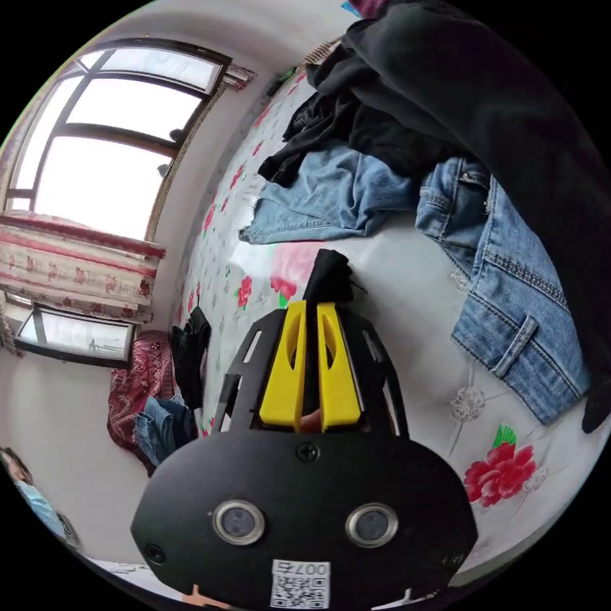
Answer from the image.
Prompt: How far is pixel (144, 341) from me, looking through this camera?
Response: About 127.2 centimetres from the camera.

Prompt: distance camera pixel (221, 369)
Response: The depth is 45.0 centimetres.

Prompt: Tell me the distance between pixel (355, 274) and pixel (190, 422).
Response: Best guess: 88.9 centimetres.

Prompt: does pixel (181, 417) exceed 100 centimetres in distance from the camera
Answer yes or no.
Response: no

